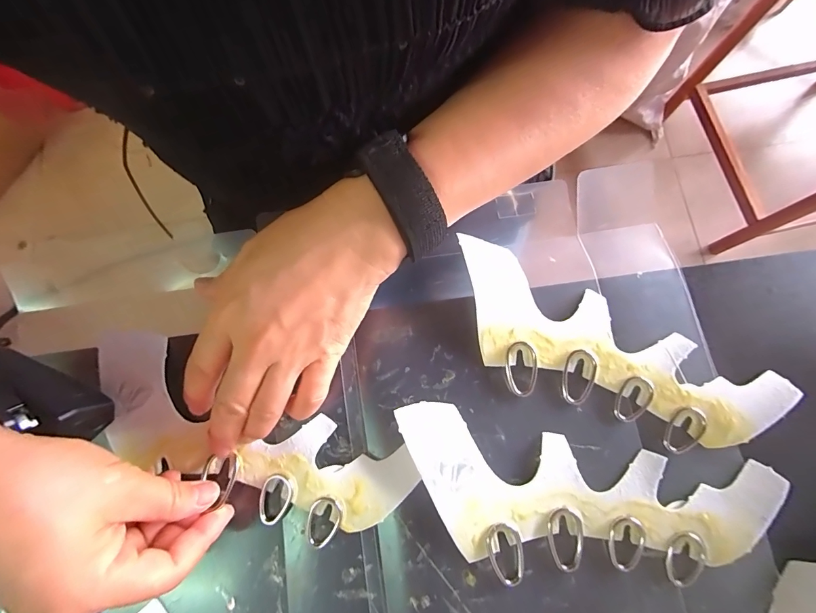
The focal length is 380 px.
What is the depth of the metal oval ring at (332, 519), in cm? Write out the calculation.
Edge pixels: (331, 497), (314, 547)
Real span ≈ 3.1 cm
Apparent span = √((331 - 314)² + (547 - 497)²) = 53 px
Depth = focal length · real span / apparent span = 380 · 3.1 / 53 = 22.2 cm
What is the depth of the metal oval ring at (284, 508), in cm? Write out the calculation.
Edge pixels: (281, 474), (269, 526)
Real span ≈ 3.1 cm
Apparent span = √((281 - 269)² + (526 - 474)²) = 53 px
Depth = focal length · real span / apparent span = 380 · 3.1 / 53 = 22.2 cm
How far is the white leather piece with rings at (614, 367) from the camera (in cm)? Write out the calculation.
Edge pixels: (457, 237), (803, 395)
Real span ≈ 23.3 cm
Apparent span = √((803 - 457)² + (395 - 237)²) = 380 px
Depth = focal length · real span / apparent span = 380 · 23.3 / 380 = 23.3 cm
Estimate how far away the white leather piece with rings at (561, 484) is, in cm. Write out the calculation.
Edge pixels: (395, 420), (788, 492)
Real span ≈ 22.7 cm
Apparent span = √((788 - 395)² + (492 - 420)²) = 400 px
Depth = focal length · real span / apparent span = 380 · 22.7 / 400 = 21.6 cm
